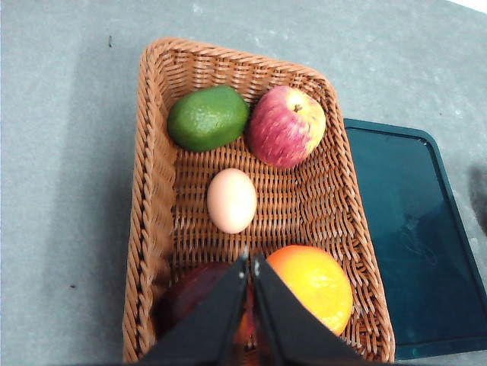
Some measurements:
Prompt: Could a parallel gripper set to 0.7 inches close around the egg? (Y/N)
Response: N.

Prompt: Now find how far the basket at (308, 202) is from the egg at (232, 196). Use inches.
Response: 3.7

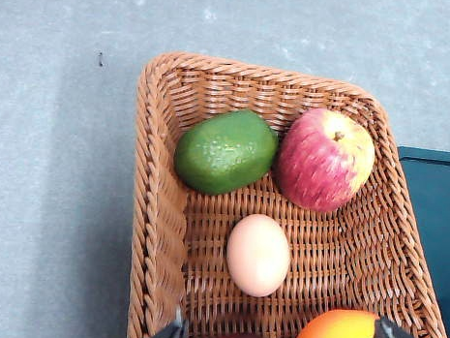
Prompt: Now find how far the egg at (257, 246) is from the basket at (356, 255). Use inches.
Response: 3.7

